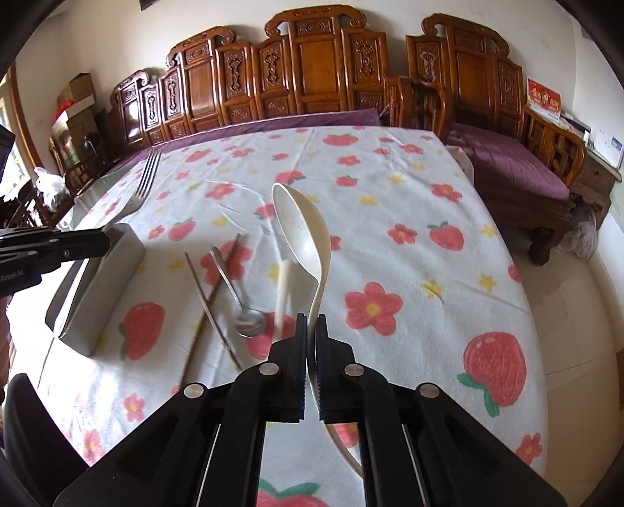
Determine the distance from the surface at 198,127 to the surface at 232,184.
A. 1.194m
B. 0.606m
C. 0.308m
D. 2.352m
A. 1.194m
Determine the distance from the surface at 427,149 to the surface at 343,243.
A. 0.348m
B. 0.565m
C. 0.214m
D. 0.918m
A. 0.348m
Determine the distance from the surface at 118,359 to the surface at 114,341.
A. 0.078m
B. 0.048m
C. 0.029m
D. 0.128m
C. 0.029m
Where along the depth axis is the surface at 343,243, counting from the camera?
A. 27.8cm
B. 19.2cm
A. 27.8cm
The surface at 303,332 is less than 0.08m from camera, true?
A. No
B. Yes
A. No
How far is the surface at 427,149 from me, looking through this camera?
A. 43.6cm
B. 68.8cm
A. 43.6cm
